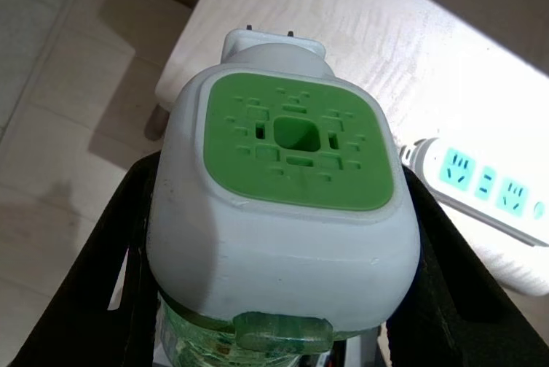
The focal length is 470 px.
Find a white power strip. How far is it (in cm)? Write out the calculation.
Location: (482, 189)
Edge pixels: (485, 222), (510, 170)
Size in the image = √((510 − 485)² + (222 − 170)²) = 58 px
Physical size ≈ 5.3 cm
Depth = focal length × physical size / size in the image = 470 × 5.3 / 58 = 42.9 cm
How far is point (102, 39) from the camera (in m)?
1.105
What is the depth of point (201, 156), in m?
0.091
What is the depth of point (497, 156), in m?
0.468
